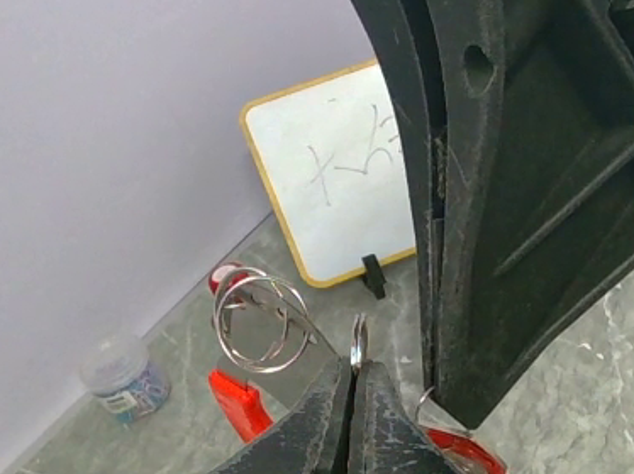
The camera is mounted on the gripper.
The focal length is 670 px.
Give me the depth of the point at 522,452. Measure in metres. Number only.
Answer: 0.447
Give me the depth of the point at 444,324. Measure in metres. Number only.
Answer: 0.148
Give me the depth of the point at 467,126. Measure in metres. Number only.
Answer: 0.138
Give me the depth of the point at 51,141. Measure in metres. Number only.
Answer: 0.598
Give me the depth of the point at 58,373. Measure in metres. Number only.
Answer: 0.634
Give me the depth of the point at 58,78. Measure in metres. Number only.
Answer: 0.592
